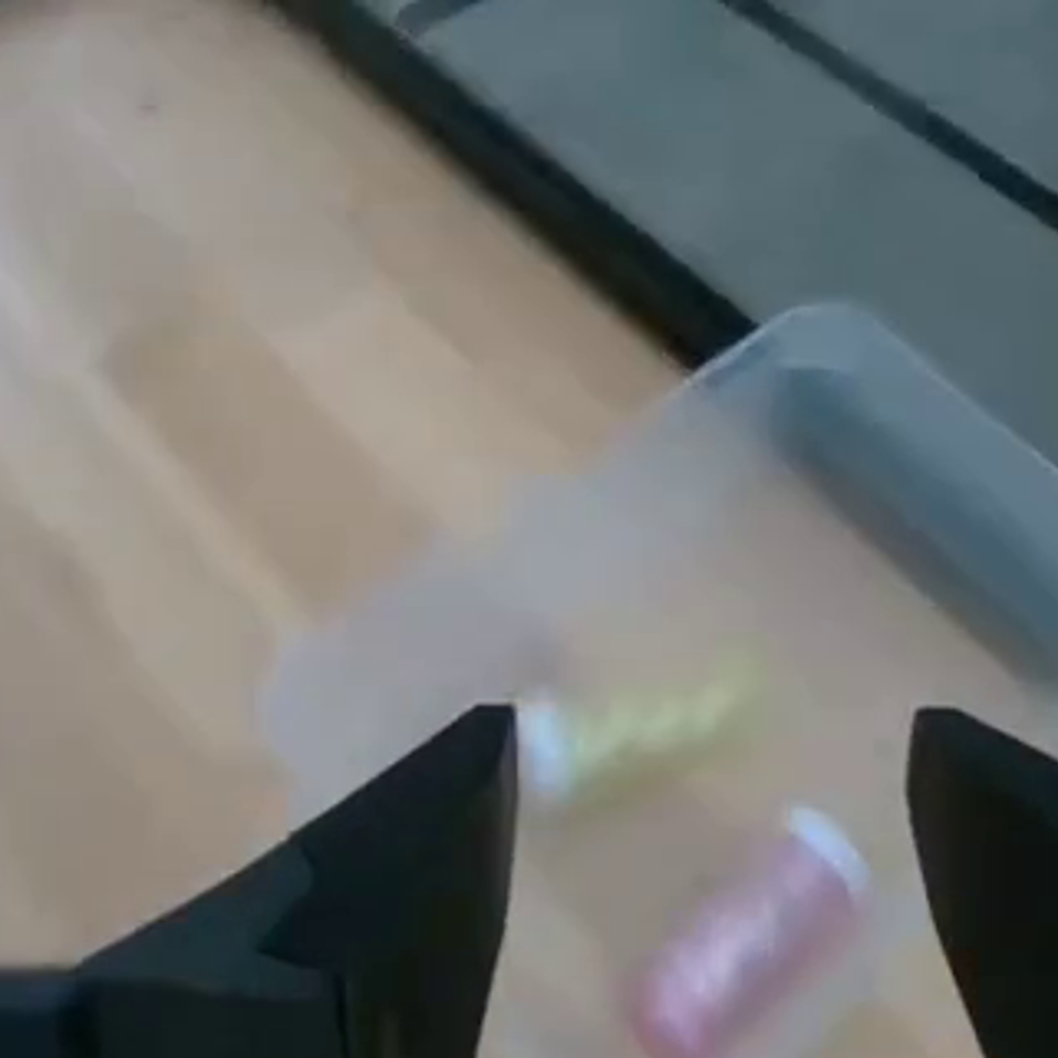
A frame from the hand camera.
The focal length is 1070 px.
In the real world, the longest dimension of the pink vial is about 0.071 metres.
